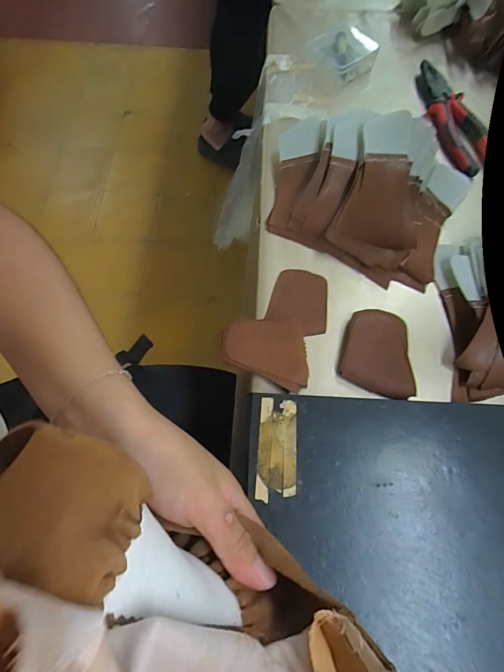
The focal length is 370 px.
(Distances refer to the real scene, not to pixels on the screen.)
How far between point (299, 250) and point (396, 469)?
0.235 meters

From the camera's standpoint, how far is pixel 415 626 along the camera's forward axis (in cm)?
26.6

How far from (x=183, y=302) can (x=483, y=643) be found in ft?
3.548

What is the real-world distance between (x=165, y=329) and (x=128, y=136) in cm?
86.3

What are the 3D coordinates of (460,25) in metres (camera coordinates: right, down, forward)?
(0.293, -0.435, 0.520)

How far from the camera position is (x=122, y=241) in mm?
1264

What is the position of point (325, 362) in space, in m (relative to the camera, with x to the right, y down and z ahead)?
(0.071, 0.025, 0.358)

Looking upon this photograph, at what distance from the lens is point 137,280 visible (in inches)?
48.97

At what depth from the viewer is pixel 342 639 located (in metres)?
0.170

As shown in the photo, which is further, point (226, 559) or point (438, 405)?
point (438, 405)

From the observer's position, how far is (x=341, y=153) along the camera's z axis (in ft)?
1.288

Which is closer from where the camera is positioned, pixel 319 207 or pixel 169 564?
pixel 169 564

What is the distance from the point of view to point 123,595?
140 mm

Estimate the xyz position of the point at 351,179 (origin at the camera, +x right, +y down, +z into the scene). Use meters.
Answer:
(0.105, -0.164, 0.388)

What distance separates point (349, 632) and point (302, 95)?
0.548m

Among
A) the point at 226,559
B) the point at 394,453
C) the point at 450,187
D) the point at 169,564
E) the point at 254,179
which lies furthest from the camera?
the point at 254,179

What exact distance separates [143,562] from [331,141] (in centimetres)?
40.9

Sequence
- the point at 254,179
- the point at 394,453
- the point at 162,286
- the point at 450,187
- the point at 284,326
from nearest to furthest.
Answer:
the point at 394,453 < the point at 284,326 < the point at 450,187 < the point at 254,179 < the point at 162,286

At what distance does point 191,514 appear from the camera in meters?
0.195

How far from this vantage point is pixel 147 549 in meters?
0.155

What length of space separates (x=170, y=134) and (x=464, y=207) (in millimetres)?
1244

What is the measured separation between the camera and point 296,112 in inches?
18.79

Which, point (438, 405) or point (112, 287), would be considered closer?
point (438, 405)
